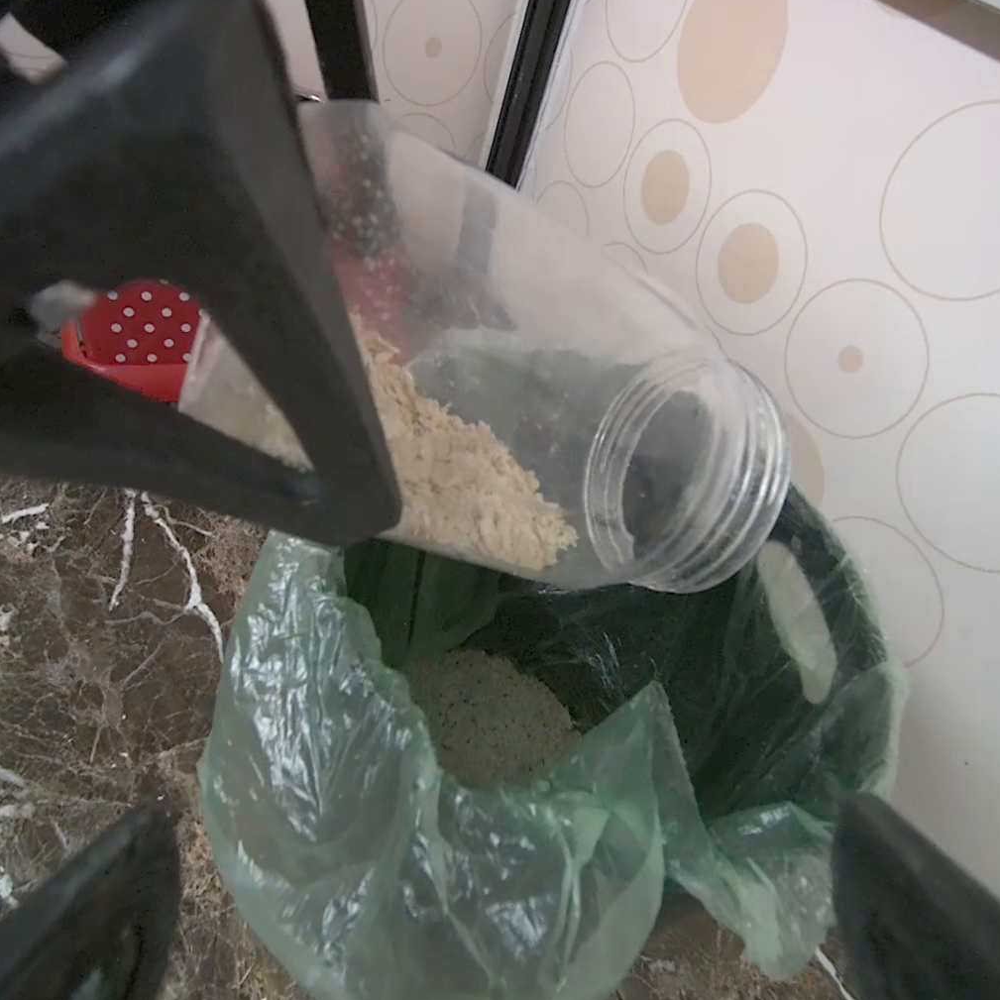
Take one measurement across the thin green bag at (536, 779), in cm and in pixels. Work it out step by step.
True size ≈ 19.2 cm
Opposite edges: (203, 806), (894, 751)
Size in the image = √((894 - 203)² + (806 - 751)²) = 693 px
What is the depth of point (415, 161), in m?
0.113
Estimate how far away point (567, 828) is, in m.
0.149
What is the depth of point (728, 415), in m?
0.148
